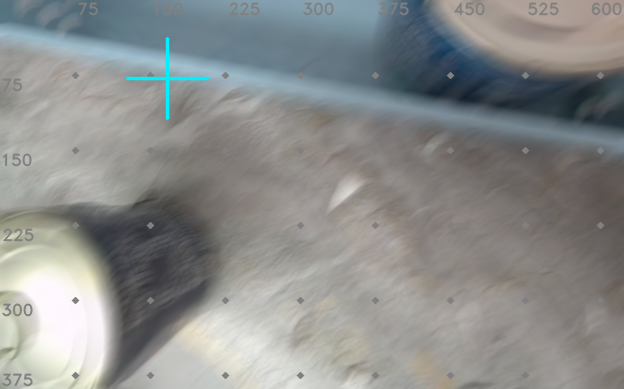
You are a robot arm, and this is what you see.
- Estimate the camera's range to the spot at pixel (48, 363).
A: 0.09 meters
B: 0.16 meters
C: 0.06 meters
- B
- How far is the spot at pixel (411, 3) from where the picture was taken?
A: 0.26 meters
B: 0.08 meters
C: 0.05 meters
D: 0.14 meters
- D
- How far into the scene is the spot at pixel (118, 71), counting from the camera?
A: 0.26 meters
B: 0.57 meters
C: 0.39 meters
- A
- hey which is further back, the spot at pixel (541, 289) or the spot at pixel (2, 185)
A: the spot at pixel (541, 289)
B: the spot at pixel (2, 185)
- B
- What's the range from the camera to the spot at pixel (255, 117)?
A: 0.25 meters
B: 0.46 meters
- A
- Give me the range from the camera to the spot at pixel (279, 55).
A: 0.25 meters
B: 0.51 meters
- A
